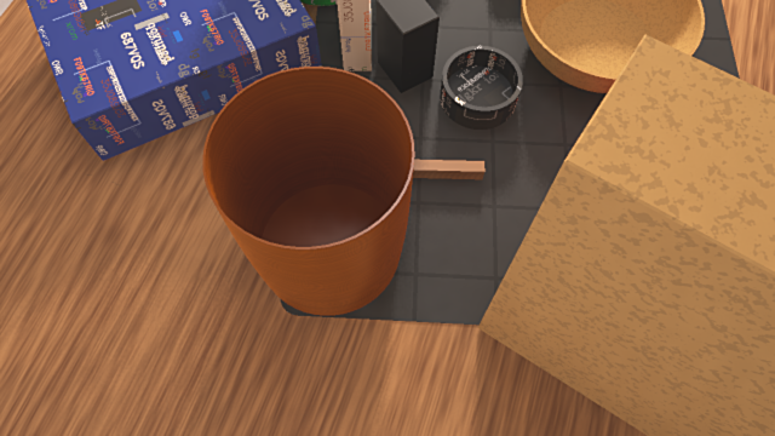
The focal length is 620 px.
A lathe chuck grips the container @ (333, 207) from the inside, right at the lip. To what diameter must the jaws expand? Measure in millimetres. 105
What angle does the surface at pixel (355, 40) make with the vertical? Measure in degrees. 0
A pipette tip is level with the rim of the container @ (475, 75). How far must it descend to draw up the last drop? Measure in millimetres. 20
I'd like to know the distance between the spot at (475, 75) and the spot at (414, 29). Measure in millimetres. 80
